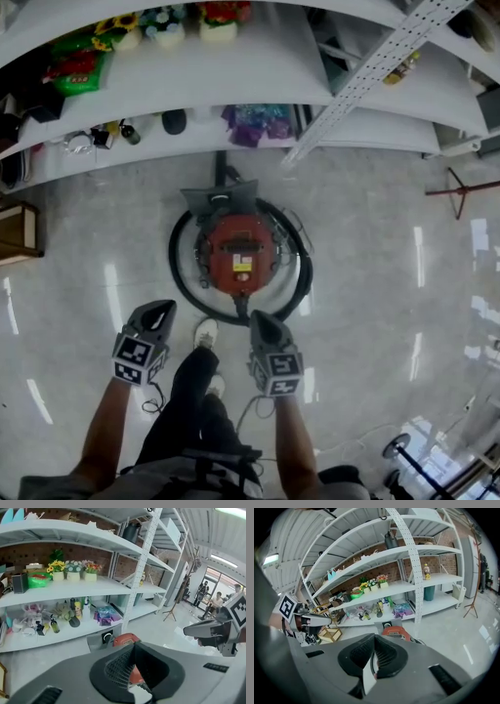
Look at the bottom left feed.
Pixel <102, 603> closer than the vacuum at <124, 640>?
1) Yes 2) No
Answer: 2) No
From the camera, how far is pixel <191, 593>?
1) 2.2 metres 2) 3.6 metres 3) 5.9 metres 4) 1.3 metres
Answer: 2) 3.6 metres
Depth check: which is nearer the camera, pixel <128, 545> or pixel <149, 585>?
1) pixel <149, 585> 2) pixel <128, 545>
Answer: 2) pixel <128, 545>
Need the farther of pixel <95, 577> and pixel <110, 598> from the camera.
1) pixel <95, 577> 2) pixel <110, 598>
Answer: 2) pixel <110, 598>
